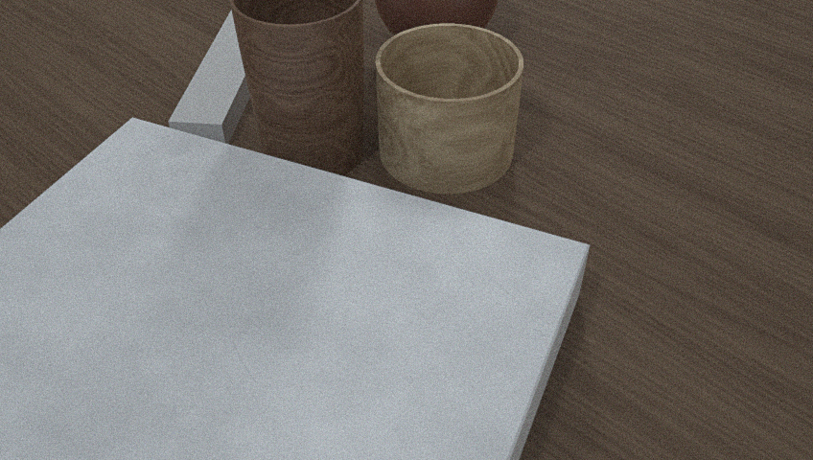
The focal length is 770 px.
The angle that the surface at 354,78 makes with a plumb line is 3 deg.
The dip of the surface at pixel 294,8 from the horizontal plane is 88 deg.
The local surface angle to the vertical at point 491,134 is 0 deg.
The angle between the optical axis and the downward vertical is 47 deg.
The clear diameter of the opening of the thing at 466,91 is 6.1 cm.
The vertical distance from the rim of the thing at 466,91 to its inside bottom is 4.4 cm.
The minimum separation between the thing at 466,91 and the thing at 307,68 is 0.5 cm.
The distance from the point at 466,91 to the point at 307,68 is 10.2 cm.
